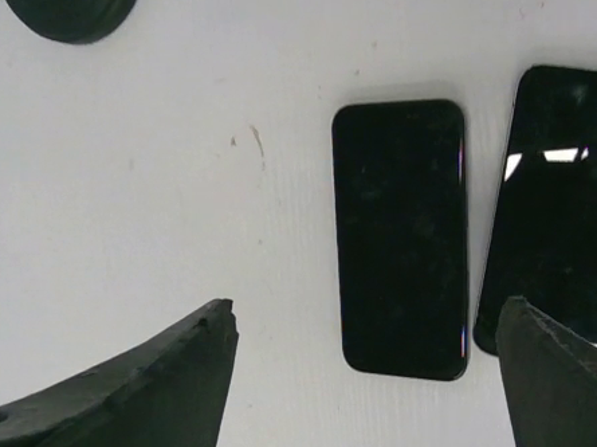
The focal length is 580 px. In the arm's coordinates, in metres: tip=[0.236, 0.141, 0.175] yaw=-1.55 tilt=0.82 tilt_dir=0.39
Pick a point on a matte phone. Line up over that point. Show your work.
Matte phone: pixel (401, 235)
Going straight down, the gripper lands at: (485, 237)
Gap right in the picture ~ -0.043 m
Gap up in the picture ~ 0.000 m
Picture right, in the arm's axes = (cos(yaw), sin(yaw)) = (cos(-1.55), sin(-1.55)) = (0.021, -1.000)
Picture up, in the arm's axes = (-sin(yaw), cos(yaw)) = (1.000, 0.021)
Move = gap right * picture right + gap up * picture up = -0.043 * (0.021, -1.000) + 0.000 * (1.000, 0.021) = (-0.001, 0.043) m
Goal = tip + move = (0.236, 0.141) + (-0.001, 0.043) = (0.235, 0.184) m
Length of the move = sqrt((-0.001)**2 + 0.043**2) = 0.043 m
Already lined up (within 0.02 m)? 0.043 >= 0.02, so no
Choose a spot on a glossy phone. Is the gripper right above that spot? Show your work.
Glossy phone: pixel (578, 223)
Going straight down, the gripper lands at: (485, 237)
Gap right in the picture ~ 0.044 m
Gap up in the picture ~ 0.009 m
Picture right, in the arm's axes = (cos(yaw), sin(yaw)) = (cos(-1.55), sin(-1.55)) = (0.021, -1.000)
Picture up, in the arm's axes = (-sin(yaw), cos(yaw)) = (1.000, 0.021)
Move = gap right * picture right + gap up * picture up = 0.044 * (0.021, -1.000) + 0.009 * (1.000, 0.021) = (0.010, -0.044) m
Goal = tip + move = (0.236, 0.141) + (0.010, -0.044) = (0.246, 0.097) m
Length of the move = sqrt(0.010**2 + (-0.044)**2) = 0.045 m
Lined up (within 0.02 m)? 0.045 >= 0.02, so no
